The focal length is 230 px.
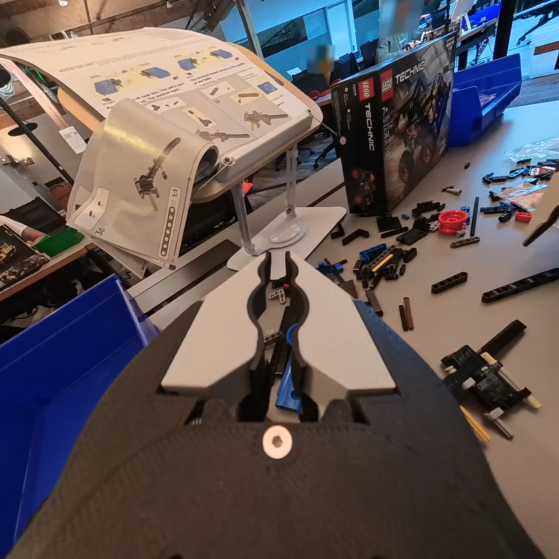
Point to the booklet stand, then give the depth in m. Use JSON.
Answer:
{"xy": [302, 224], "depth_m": 0.469}

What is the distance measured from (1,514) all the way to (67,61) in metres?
0.513

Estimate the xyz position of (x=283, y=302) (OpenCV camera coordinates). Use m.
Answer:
(0.006, 0.031, 0.322)

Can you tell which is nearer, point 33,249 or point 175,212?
point 175,212

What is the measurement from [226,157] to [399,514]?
1.050 ft

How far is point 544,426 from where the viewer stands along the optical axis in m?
0.151

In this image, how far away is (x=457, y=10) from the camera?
225.5cm

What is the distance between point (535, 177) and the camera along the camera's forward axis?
335 millimetres

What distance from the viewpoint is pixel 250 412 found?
0.216 metres

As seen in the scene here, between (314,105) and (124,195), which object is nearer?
(124,195)

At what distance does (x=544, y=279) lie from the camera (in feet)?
0.706

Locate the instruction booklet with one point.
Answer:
[181, 121]

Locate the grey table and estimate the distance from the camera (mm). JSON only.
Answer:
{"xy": [453, 326], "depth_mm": 220}

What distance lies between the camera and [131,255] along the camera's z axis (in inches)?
11.80

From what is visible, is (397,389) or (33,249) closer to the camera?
(397,389)

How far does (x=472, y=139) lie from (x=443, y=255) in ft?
1.207

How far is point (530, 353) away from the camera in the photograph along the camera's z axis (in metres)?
0.183

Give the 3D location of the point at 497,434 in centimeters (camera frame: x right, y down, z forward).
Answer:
(14.5, 10.3, 15.6)

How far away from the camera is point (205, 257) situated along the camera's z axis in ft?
1.759

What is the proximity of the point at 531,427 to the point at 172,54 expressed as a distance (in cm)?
59.4

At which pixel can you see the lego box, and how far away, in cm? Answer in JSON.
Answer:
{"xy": [393, 133], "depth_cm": 34.0}
